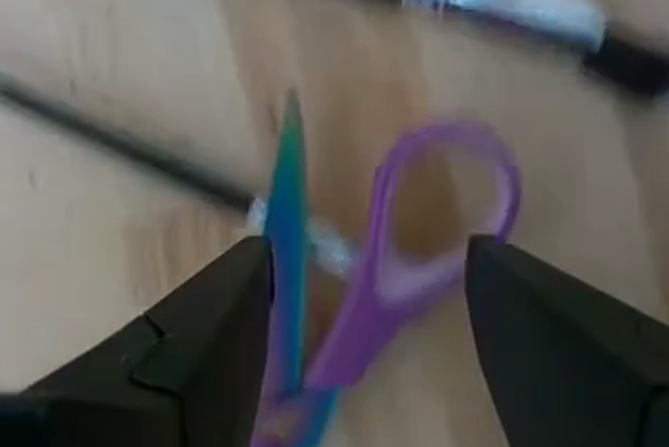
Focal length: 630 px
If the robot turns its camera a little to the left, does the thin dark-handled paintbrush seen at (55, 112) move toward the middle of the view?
yes
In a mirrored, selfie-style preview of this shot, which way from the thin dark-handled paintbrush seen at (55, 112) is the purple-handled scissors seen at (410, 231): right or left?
left
